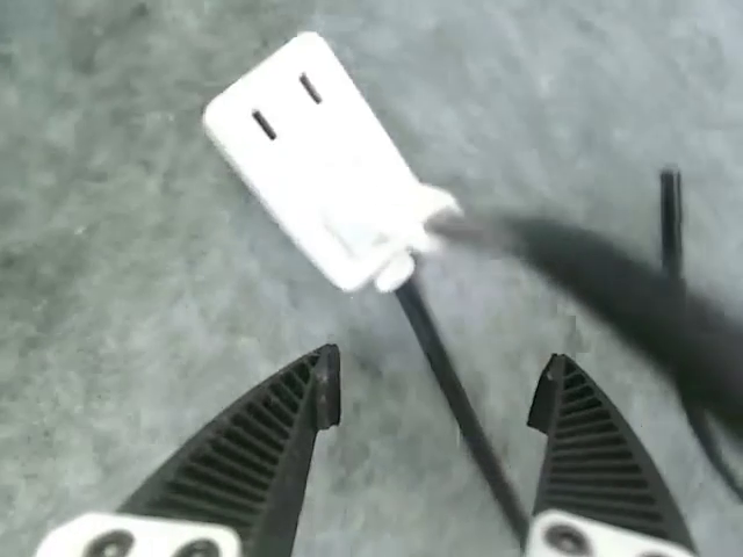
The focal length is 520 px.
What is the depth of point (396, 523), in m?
0.144
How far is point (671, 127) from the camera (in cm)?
15.1
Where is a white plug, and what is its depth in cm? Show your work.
Location: (293, 124)
Edge pixels: (251, 71), (413, 268)
Span in pixels = √((413 − 251)² + (268 − 71)²) = 255 px
Real span ≈ 5.6 cm
Depth = focal length × real span ÷ span in pixels = 520 × 5.6 ÷ 255 = 11.4 cm
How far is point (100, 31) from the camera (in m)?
0.120
